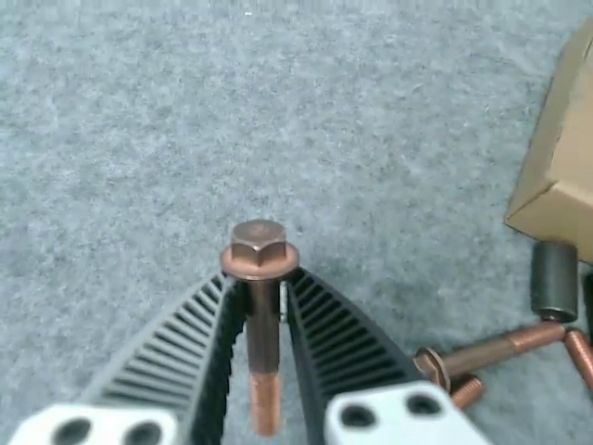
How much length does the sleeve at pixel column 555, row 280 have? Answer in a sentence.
At full length, the sleeve at pixel column 555, row 280 measures close to 3.7 centimeters.

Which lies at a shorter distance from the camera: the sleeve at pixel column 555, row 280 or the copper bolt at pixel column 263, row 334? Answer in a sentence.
Comparing the sleeve at pixel column 555, row 280 with the copper bolt at pixel column 263, row 334, the nearer to the camera is the copper bolt.

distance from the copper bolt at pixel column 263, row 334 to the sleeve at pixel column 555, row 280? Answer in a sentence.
The copper bolt at pixel column 263, row 334 and the sleeve at pixel column 555, row 280 sit about 13.7 centimeters from each other.

